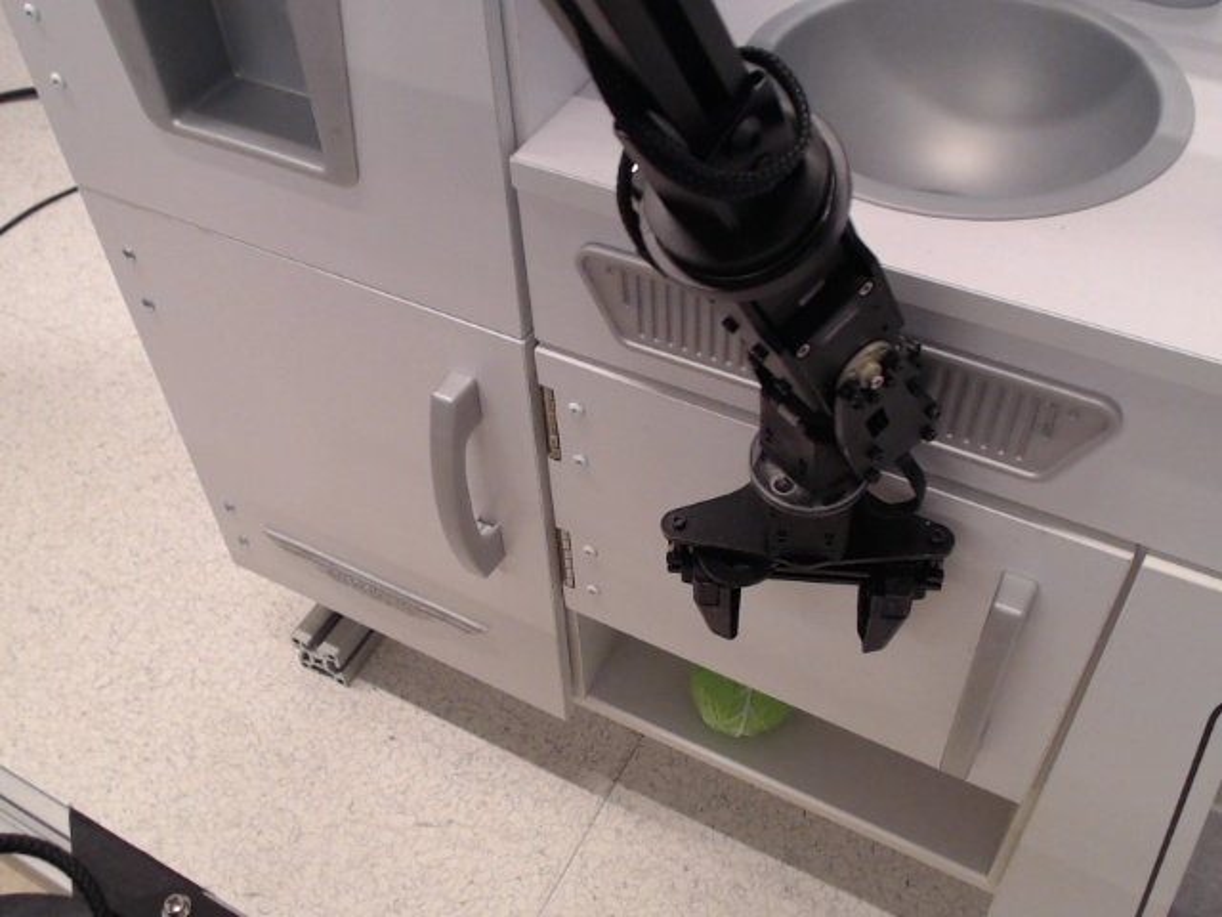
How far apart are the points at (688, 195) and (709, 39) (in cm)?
3.6
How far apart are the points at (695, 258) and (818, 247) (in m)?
0.026
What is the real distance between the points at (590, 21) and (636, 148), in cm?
4.0
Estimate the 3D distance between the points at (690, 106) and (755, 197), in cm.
3.0
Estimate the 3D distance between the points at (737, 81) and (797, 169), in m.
0.029
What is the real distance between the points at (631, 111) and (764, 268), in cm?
4.6
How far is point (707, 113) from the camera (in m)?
0.214
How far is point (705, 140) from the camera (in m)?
0.218
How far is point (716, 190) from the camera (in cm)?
22.2
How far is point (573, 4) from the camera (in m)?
0.191
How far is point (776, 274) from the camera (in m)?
0.249
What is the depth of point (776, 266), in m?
0.246
